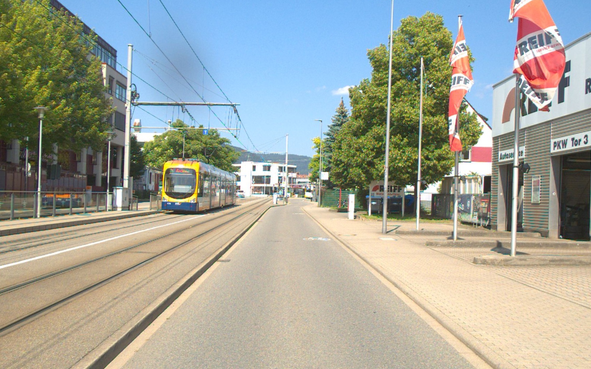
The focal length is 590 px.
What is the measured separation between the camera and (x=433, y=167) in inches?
1344

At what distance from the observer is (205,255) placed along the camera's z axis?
13112 millimetres

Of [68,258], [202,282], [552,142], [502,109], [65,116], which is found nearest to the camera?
[202,282]

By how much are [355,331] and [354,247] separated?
9862mm

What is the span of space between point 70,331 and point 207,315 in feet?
6.25

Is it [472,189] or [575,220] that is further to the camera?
[472,189]

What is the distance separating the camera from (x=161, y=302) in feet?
24.7

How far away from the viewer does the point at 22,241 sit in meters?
15.1

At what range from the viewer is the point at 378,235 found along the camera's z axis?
21.7 meters

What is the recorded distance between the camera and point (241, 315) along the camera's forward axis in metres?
7.34

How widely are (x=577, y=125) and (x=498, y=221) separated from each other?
807cm

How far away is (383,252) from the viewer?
596 inches

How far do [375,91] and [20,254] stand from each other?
2715 cm

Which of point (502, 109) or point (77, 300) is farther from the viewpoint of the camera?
point (502, 109)

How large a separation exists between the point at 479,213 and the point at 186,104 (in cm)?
1873

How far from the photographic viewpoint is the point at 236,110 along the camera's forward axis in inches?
1481

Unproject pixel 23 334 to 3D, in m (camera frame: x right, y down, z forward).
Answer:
(-2.61, 1.37, 5.57)

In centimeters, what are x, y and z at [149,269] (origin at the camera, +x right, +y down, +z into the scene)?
(-260, 145, 1041)

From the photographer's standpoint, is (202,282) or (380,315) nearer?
(380,315)

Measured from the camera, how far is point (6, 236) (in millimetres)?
16048

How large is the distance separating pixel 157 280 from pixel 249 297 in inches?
64.8

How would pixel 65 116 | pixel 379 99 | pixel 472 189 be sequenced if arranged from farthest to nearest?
pixel 379 99
pixel 472 189
pixel 65 116

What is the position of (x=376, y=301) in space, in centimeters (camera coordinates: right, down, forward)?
(116, 159, 836)
